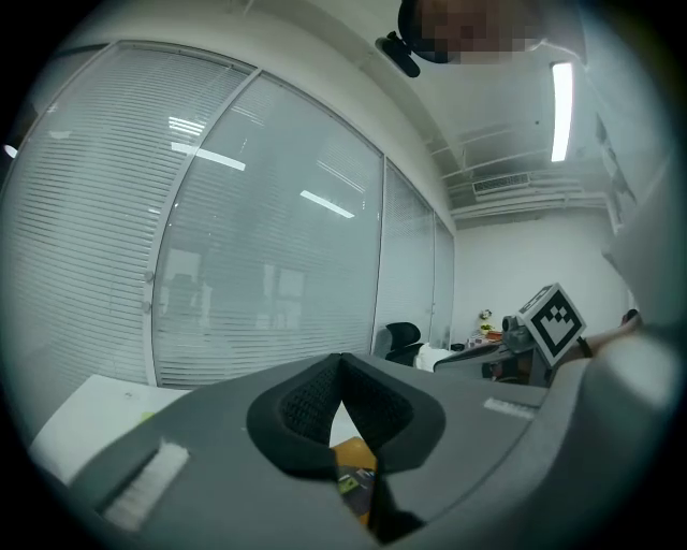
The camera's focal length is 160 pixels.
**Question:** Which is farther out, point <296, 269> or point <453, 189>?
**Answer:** Point <453, 189>

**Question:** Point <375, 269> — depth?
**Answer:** 1.00 metres

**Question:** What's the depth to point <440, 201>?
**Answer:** 2.05 metres

